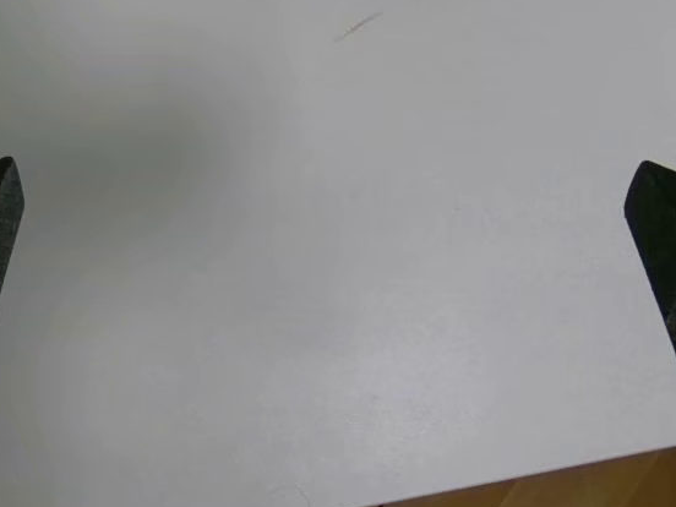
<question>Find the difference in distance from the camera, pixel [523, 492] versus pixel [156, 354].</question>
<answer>I'd say 34.1 inches.</answer>
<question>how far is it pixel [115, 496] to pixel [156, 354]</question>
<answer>They're about 2.3 inches apart.</answer>
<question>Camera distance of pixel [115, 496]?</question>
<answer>It's roughly 12.0 inches from the lens.</answer>
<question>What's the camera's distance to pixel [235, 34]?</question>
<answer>It's 12.0 inches away.</answer>
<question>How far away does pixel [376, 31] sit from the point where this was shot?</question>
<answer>Estimated at 12.4 inches.</answer>
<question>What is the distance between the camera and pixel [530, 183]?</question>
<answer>It's about 13.1 inches away.</answer>
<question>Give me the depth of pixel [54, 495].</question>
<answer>Maybe 11.8 inches.</answer>
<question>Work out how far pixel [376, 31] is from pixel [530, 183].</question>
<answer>Estimated: 3.5 inches.</answer>
